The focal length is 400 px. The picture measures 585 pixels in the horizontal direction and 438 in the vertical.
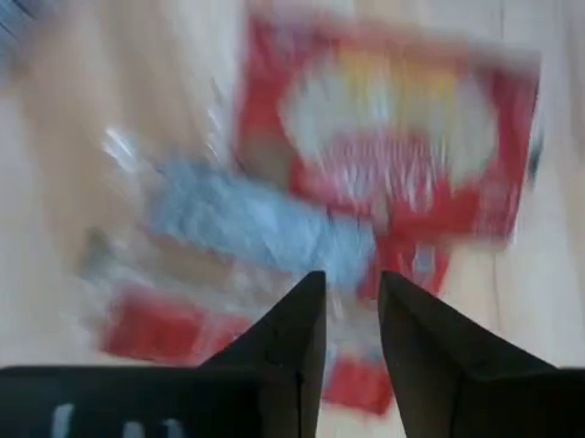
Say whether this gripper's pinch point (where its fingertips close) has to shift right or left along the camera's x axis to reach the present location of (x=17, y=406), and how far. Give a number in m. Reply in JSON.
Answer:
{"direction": "left", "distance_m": 0.042}

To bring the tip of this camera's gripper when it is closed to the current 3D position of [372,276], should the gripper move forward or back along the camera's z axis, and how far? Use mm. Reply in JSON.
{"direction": "forward", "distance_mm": 112}

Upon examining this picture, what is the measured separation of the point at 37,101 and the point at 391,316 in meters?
0.195

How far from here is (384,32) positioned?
215mm

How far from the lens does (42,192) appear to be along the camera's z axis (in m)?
0.198

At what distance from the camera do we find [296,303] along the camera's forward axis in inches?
3.29

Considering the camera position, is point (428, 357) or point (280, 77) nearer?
point (428, 357)

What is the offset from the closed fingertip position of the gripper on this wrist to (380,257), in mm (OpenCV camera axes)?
(33, 3, 112)

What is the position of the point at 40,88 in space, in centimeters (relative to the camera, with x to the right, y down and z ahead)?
(-12.0, -6.3, 19.6)

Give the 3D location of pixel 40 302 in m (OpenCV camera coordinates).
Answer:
(-0.122, 0.041, 0.199)

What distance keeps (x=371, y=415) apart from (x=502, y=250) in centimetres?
12.4

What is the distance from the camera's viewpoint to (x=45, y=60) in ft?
0.640

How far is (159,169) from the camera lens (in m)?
0.204

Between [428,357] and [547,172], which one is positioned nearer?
[428,357]

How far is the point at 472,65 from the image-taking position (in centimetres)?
22.2

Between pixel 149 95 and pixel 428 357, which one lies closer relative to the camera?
pixel 428 357

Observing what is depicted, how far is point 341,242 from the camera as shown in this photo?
217mm

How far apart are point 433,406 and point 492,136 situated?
0.651ft

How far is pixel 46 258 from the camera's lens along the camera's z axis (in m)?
0.199

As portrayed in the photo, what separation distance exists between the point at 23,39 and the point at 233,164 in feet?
0.369

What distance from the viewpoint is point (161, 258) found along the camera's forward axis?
0.674 ft

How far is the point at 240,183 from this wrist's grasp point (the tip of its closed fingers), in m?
0.116

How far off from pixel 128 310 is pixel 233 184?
0.083 meters

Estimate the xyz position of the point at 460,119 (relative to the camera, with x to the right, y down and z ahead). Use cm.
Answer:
(9.7, -5.7, 22.3)
